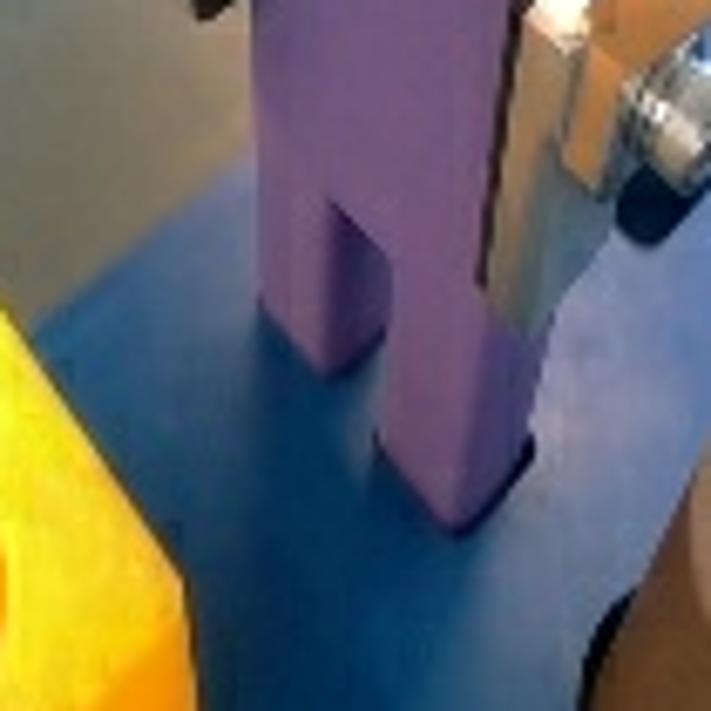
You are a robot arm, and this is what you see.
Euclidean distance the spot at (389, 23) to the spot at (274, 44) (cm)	3.0
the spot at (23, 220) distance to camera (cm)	27.5
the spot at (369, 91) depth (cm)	14.6
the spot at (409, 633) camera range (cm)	17.9
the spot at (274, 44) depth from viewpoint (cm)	16.0
